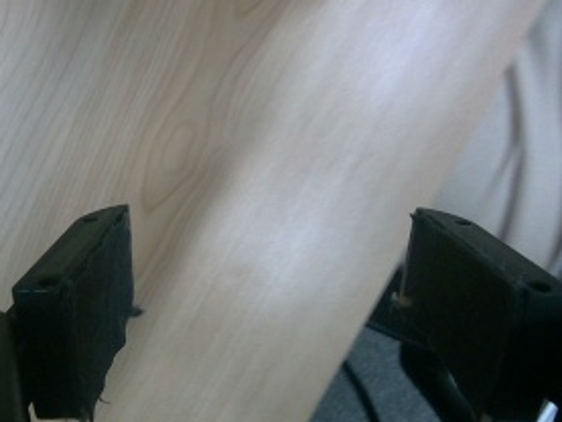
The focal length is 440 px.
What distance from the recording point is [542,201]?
0.935 feet

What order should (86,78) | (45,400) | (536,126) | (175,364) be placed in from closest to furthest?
(45,400) → (86,78) → (175,364) → (536,126)

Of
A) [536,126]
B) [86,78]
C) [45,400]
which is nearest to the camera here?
[45,400]

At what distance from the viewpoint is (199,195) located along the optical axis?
0.204 meters

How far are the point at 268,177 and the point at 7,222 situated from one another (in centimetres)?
12.3

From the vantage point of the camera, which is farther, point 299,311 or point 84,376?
point 299,311

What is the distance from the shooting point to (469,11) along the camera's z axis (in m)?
0.222

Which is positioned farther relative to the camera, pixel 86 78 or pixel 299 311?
pixel 299 311

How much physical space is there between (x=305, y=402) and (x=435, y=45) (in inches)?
7.38

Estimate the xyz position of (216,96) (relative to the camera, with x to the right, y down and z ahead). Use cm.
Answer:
(-3.0, -5.2, 20.0)

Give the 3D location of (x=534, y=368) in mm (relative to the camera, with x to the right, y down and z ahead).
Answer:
(41, 26, 77)

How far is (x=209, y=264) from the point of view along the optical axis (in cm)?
20.9

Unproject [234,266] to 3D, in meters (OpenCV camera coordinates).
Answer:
(-0.023, 0.027, 0.211)

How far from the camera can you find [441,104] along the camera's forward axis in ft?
0.736

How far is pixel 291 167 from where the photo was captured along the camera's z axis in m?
0.212

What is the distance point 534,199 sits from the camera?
0.934 ft

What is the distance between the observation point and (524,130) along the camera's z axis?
0.280 metres

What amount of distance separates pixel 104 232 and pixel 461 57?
20.0 centimetres

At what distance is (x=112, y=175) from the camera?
0.194 meters

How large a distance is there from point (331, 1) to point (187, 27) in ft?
0.220

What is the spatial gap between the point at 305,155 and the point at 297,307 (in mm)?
75

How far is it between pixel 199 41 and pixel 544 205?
0.743 feet

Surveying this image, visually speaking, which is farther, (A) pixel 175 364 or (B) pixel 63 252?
(A) pixel 175 364
